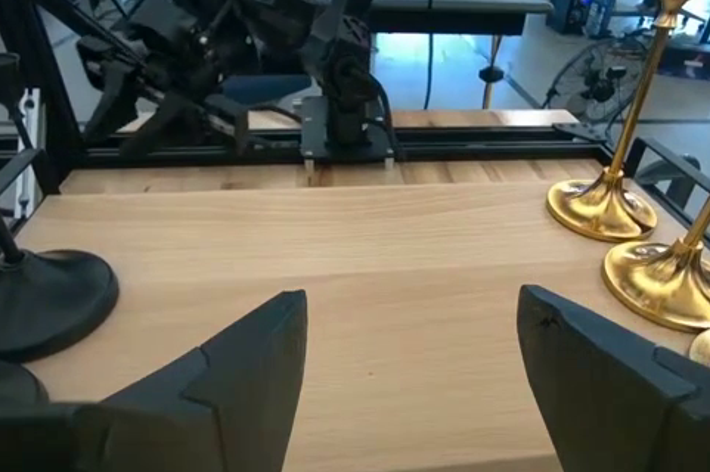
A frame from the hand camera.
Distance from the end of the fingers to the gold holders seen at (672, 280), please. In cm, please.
19.6 centimeters
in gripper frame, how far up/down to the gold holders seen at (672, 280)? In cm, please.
down 5.7 centimeters
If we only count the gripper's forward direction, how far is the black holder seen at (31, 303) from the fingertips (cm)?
8.6 centimeters
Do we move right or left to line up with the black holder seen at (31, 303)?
left
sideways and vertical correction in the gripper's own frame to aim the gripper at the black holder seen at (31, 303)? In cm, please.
left 16.0 centimeters, down 5.0 centimeters
